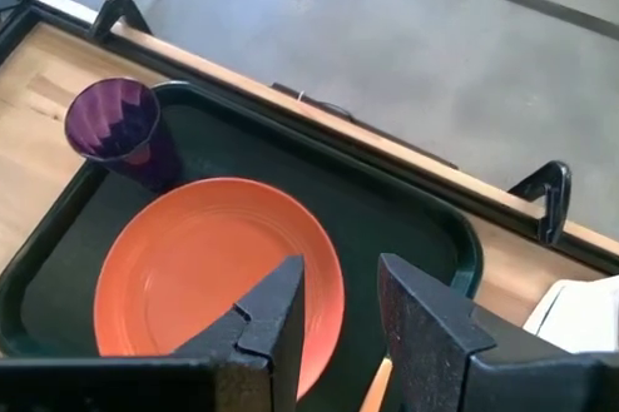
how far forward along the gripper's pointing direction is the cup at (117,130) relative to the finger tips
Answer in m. 0.331 m
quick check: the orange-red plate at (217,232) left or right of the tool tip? left
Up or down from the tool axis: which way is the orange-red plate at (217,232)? down
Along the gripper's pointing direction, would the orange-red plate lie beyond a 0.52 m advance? no
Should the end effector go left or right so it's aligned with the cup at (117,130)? left
